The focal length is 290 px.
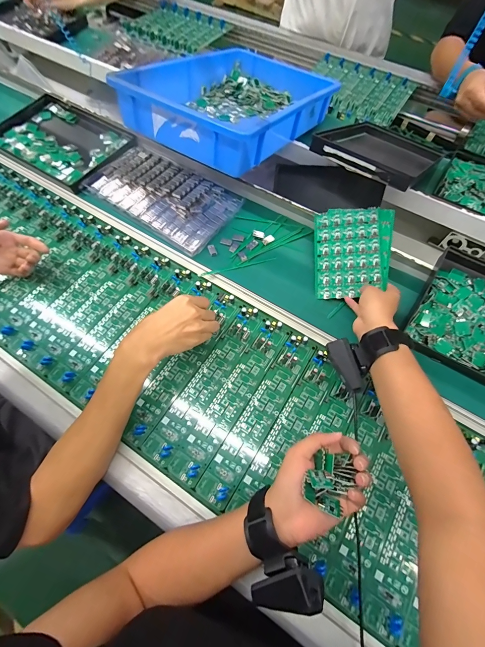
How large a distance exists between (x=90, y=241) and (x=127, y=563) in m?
0.511

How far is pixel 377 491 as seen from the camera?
0.395 m

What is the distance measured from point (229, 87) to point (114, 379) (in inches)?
29.24

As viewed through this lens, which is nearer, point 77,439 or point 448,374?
point 77,439

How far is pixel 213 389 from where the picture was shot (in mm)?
454

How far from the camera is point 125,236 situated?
0.573m

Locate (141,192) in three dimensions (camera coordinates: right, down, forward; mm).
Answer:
(-207, -270, 599)

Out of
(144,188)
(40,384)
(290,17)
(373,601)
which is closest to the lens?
(373,601)

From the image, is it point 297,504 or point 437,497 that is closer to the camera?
point 437,497

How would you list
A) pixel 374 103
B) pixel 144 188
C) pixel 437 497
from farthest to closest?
pixel 374 103 → pixel 144 188 → pixel 437 497

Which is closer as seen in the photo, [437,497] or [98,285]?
[437,497]

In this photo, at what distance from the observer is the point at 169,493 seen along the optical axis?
38.8 centimetres

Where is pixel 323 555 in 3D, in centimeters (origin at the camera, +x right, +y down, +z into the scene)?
(10.1, 29.0, 36.4)

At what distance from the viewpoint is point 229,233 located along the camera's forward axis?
0.566 metres

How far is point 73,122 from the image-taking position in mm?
704

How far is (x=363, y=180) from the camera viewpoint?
2.060 feet

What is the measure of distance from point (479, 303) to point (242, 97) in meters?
0.683

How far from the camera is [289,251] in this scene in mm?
551

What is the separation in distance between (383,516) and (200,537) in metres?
0.240

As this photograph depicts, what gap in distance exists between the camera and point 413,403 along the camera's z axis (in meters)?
0.295

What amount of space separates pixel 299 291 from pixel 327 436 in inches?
10.81

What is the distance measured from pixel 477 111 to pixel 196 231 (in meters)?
0.682

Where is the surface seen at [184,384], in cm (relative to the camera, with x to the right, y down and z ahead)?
(-9.0, 9.5, 45.6)
